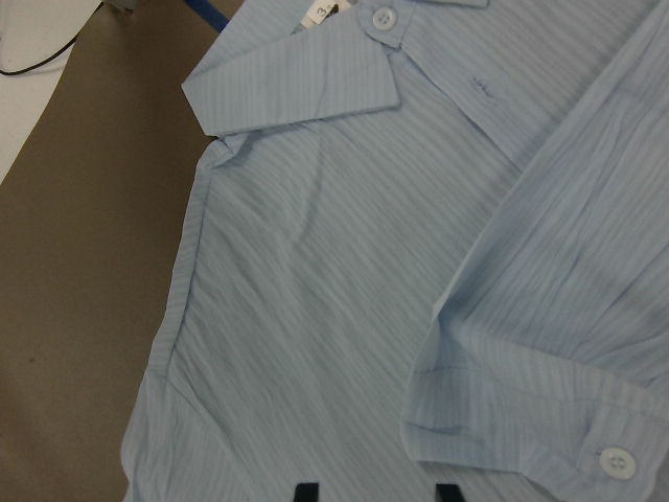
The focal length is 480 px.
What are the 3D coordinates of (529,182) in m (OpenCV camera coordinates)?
(0.091, -0.031, 0.227)

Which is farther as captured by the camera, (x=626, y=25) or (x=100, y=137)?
(x=100, y=137)

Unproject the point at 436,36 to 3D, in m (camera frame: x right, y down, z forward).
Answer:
(0.052, -0.110, 0.249)

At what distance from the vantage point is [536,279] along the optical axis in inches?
8.93

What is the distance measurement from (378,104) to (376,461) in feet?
0.63

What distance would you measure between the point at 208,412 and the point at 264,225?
122mm

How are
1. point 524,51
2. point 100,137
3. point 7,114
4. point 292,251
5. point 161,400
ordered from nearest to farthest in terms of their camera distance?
point 524,51, point 292,251, point 161,400, point 100,137, point 7,114

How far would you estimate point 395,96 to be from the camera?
10.08 inches

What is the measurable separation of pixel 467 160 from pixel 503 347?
9.3cm

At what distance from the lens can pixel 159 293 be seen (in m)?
0.32

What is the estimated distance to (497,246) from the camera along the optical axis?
0.767ft

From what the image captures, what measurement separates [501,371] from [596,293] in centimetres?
5.5

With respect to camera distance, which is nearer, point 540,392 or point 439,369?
point 540,392

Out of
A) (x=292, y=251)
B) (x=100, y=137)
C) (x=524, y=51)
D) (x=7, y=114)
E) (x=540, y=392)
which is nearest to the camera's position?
(x=540, y=392)

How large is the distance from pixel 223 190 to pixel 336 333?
0.11 meters

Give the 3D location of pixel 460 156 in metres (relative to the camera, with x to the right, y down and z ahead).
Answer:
(0.063, -0.047, 0.244)

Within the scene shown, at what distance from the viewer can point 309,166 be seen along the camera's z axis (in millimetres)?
276

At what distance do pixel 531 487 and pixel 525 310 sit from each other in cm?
8.3

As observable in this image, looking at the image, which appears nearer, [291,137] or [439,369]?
[439,369]

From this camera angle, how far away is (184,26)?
311mm

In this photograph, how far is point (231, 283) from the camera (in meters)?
0.29

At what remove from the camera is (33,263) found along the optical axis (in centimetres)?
36.1

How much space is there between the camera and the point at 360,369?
262 millimetres
